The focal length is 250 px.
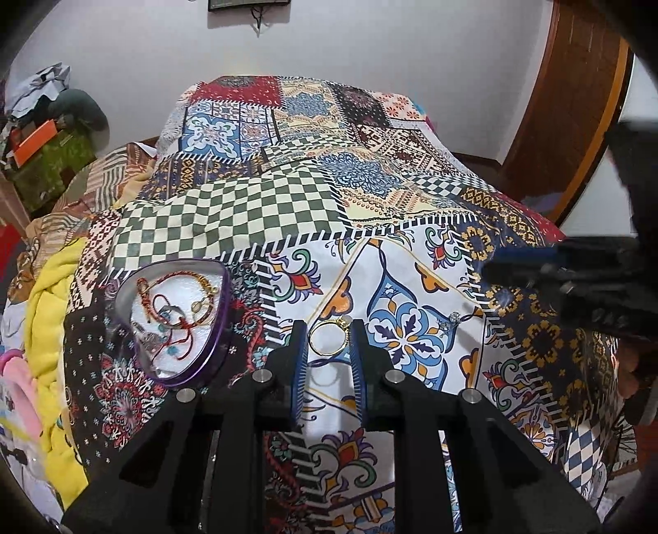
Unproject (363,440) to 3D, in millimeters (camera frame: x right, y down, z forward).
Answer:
(22, 114, 134)

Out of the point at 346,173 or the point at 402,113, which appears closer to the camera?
the point at 346,173

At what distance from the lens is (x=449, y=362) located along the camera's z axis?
0.177 metres

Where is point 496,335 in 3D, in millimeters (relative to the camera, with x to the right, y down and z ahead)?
(158, 68, 196)

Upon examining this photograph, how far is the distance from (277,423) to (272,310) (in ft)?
0.439

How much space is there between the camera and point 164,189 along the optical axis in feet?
1.094

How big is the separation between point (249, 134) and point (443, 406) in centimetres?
56.7

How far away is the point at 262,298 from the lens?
0.659 feet

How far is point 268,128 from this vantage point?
0.498 m

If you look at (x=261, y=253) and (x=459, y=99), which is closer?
(x=261, y=253)

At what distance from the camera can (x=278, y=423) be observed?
0.208ft

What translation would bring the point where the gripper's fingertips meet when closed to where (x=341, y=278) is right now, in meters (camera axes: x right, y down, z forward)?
(0.009, -0.024, 0.075)

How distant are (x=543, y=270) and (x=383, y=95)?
0.788 meters

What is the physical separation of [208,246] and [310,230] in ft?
0.316

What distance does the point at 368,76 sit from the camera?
1.156m

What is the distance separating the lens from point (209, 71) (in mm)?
921

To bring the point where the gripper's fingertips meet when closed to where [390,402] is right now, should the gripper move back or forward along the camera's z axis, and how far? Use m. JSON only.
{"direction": "back", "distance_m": 0.061}

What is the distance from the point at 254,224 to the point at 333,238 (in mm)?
73

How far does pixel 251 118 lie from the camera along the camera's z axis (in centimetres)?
49.3

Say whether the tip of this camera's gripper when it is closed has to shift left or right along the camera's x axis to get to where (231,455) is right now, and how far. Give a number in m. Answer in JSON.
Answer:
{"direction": "left", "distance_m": 0.023}

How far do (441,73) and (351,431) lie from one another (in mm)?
1824

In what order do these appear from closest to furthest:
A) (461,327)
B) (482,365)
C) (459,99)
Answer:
(482,365) → (461,327) → (459,99)

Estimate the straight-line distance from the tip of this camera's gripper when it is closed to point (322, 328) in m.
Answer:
0.058

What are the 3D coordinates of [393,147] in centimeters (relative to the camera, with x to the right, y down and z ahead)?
(15.2, -28.2, 54.9)

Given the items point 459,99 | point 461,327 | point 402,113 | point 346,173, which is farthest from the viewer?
point 459,99

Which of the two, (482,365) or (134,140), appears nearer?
(482,365)

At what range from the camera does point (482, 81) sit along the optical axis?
1202 millimetres
